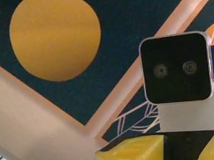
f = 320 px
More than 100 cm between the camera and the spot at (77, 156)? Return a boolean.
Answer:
false
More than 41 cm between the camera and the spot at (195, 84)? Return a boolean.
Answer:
false
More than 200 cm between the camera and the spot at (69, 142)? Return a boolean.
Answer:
false
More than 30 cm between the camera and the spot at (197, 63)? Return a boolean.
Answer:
false
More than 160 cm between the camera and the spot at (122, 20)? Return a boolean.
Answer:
false
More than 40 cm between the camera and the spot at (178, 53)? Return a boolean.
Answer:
false
